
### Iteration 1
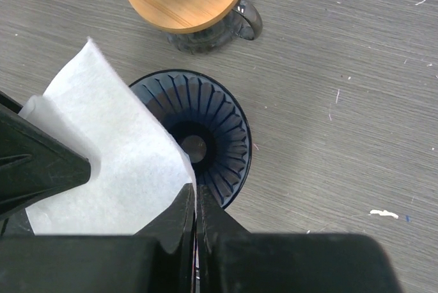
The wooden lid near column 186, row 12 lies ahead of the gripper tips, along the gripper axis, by 0.18 m.
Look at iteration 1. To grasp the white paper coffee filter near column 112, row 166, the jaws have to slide left.

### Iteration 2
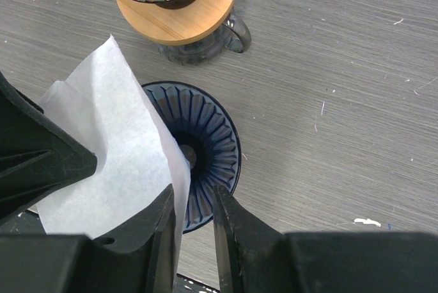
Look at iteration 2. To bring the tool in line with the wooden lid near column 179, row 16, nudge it left.
